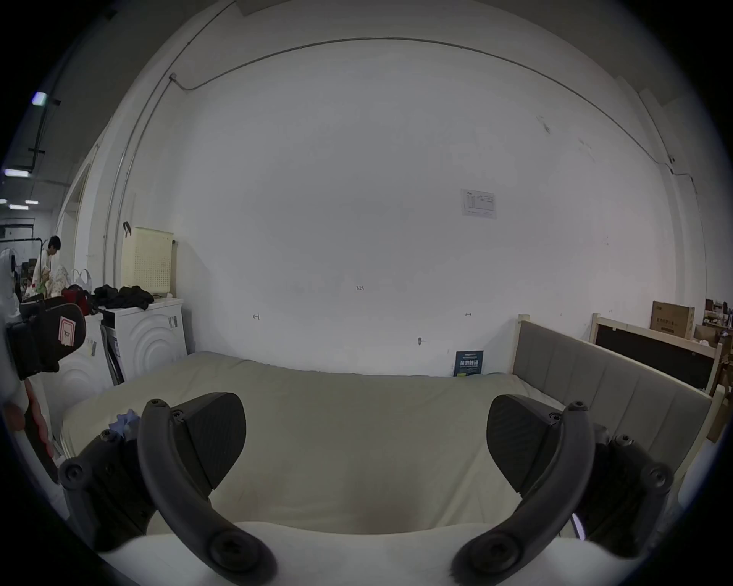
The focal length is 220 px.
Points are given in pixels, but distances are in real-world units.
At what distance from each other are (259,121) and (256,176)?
20.29 inches

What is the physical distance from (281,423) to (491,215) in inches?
57.32

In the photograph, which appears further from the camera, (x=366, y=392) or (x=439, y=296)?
(x=439, y=296)

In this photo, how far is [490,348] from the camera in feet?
3.723

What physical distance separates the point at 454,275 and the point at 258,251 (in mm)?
1164

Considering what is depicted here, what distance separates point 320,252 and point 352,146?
69.3 centimetres

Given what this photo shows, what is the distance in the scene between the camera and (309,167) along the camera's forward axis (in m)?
1.156

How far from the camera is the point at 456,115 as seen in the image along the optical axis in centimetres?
105.3

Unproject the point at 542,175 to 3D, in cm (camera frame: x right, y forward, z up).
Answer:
(118.9, 100.4, 79.7)

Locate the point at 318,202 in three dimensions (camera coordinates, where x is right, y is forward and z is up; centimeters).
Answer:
(-27.6, 116.8, 52.4)

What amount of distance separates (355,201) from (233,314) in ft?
3.433

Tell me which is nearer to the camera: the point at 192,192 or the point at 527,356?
the point at 527,356

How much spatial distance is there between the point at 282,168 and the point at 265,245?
0.509 metres

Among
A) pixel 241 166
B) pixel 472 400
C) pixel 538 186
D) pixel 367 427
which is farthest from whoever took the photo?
pixel 241 166

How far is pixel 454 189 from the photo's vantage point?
1.103 meters

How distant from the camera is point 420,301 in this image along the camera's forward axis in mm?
1160

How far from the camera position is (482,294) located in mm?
1126

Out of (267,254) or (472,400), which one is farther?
(267,254)

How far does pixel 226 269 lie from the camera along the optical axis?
1238mm

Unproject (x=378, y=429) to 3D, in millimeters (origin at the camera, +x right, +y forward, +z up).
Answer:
(41, 660, -474)

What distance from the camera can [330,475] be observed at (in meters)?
0.443

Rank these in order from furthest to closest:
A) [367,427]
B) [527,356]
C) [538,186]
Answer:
[538,186], [527,356], [367,427]

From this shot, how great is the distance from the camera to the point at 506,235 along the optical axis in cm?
108.5
